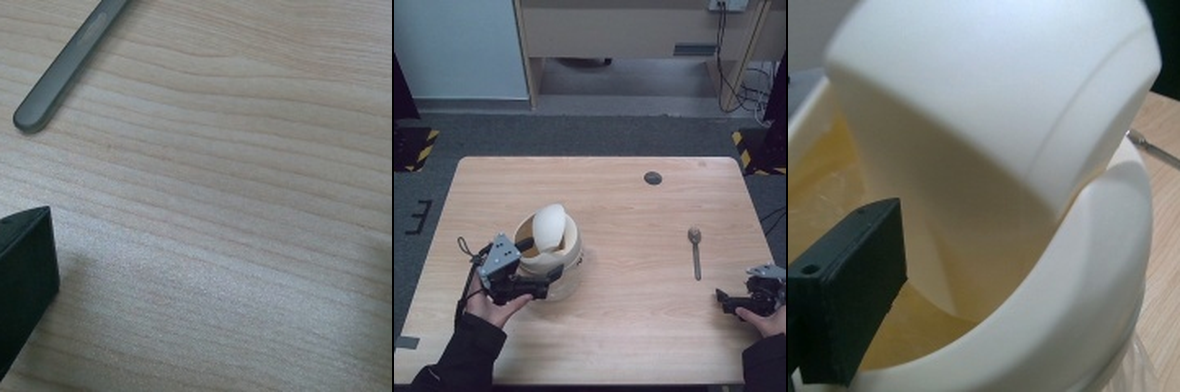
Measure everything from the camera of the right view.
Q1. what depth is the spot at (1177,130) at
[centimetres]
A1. Depth: 46.9 centimetres.

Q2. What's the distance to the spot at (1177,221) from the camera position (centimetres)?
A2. The spot at (1177,221) sits about 32.8 centimetres away.

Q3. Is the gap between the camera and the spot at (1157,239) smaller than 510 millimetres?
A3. yep

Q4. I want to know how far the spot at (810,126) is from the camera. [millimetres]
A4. Roughly 123 millimetres.

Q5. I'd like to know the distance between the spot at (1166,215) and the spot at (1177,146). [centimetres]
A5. I get 14.7 centimetres.

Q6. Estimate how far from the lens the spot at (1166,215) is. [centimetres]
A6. It's about 33.6 centimetres away.

